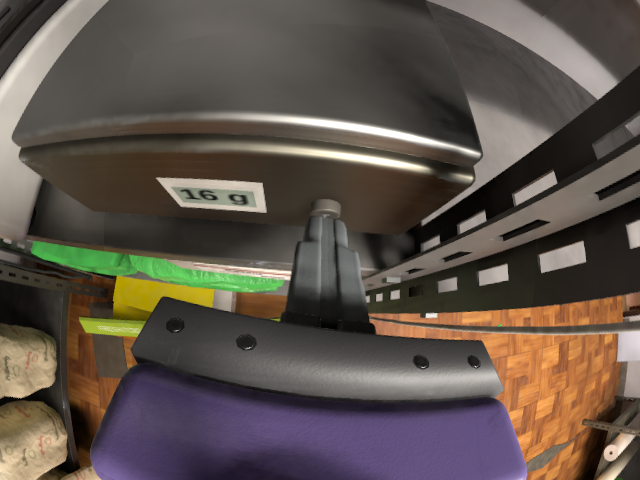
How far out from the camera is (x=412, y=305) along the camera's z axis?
0.23 m

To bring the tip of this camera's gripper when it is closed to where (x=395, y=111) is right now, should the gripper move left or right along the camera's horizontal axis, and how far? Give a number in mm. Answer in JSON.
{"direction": "right", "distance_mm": 28}

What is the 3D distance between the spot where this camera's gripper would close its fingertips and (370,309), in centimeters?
22.9

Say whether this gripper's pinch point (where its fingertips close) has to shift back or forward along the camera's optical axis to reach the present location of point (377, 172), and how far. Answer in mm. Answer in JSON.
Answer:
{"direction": "back", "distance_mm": 44}

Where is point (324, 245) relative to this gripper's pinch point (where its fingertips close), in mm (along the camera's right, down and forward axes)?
(1, 3, -32)

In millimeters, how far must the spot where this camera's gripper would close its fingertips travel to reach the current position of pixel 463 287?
98

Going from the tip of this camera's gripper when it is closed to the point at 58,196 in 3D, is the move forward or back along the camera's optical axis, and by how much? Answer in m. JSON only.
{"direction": "forward", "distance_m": 0.024}

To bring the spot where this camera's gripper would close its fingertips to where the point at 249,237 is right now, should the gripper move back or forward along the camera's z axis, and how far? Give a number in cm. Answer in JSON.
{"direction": "forward", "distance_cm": 4.1}

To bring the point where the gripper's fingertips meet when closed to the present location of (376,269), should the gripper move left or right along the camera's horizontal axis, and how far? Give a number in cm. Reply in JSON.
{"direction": "right", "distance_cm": 4.1}

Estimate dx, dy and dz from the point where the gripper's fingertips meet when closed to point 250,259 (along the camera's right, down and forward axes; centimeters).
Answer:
(-5.1, 1.4, 3.7)

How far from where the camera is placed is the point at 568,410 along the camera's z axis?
0.93 metres

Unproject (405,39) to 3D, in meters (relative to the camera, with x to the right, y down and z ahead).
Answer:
(0.044, -0.104, 0.111)

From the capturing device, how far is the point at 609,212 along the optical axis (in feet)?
0.20

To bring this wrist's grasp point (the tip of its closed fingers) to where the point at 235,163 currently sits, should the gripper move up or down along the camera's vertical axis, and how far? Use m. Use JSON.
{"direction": "up", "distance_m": 0.031}

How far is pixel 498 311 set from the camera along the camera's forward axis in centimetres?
102.3

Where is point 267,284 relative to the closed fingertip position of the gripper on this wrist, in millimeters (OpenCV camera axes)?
(-92, 77, 310)

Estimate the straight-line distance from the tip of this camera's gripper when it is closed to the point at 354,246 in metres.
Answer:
0.06

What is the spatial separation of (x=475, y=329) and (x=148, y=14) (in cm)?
34.3

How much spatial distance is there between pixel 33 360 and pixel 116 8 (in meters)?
0.88

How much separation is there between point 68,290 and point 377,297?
944 millimetres
